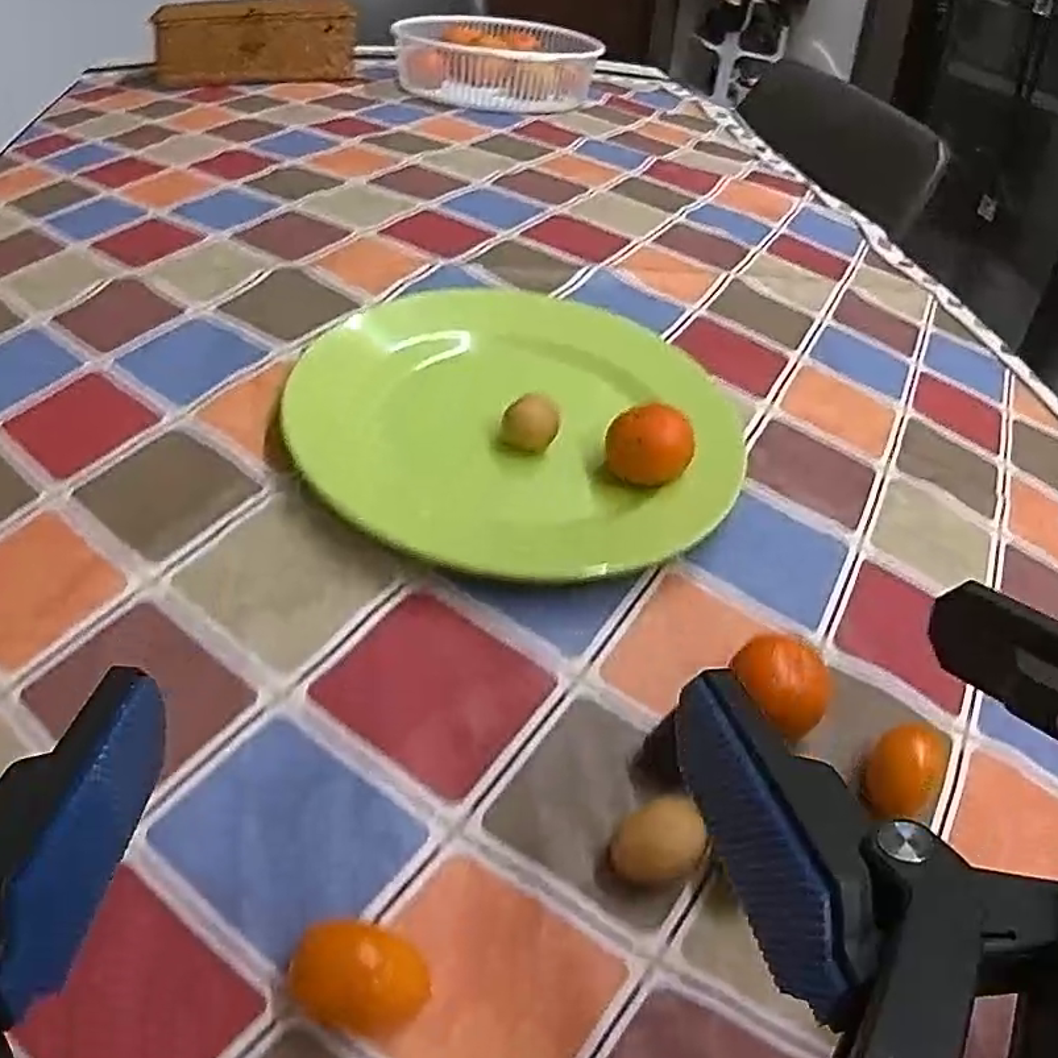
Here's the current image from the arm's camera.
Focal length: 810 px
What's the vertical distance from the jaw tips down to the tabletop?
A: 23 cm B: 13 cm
B
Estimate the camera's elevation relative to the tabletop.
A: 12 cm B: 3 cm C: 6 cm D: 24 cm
D
